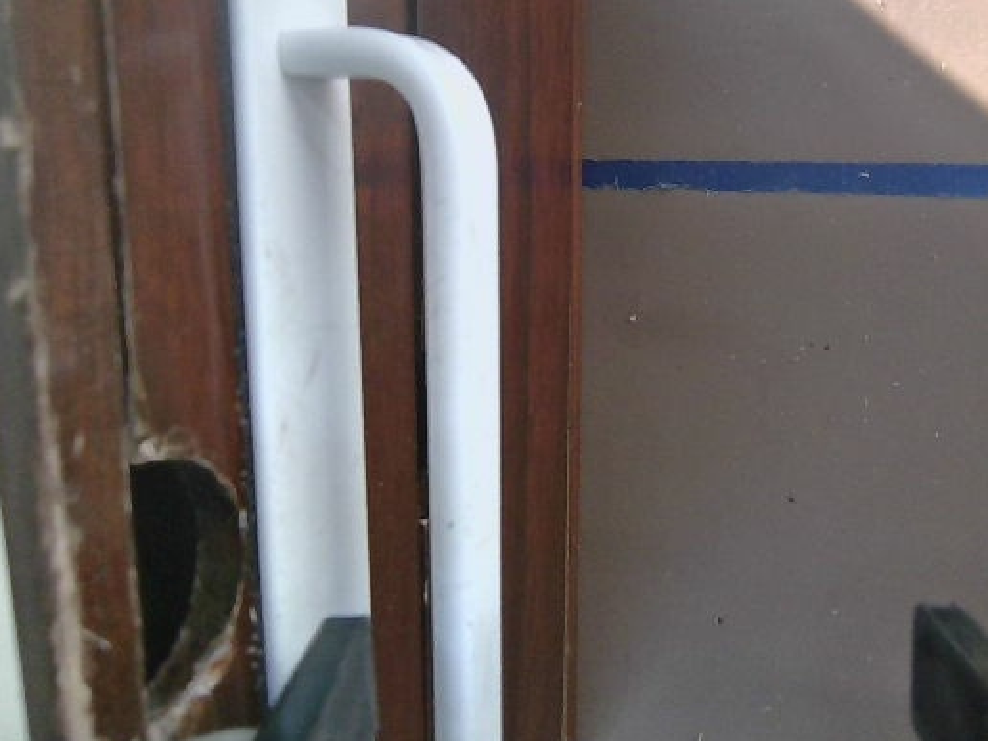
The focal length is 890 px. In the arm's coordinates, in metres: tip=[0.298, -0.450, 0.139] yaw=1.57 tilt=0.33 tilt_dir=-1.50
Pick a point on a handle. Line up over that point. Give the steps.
Handle: at (295, 50)
Spot straight below the gripper: (746, 433)
Gap right in the picture ≈ -0.047 m
Gap up in the picture ≈ 0.101 m
Picture right, in the arm's axes = (cos(yaw), sin(yaw)) = (cos(1.57), sin(1.57)) = (0.001, 1.000)
Picture up, in the arm's axes = (-sin(yaw), cos(yaw)) = (-1.000, 0.001)
Move = gap right · picture right + gap up · picture up = -0.047 · (0.001, 1.000) + 0.101 · (-1.000, 0.001) = (-0.101, -0.047) m
New position = tip + move = (0.298, -0.450) + (-0.101, -0.047) = (0.197, -0.497) m
Length of the move = √((-0.101)² + (-0.047)²) = 0.111 m
Lined up before moving (within 0.02 m)? 0.111 ≥ 0.02, so no
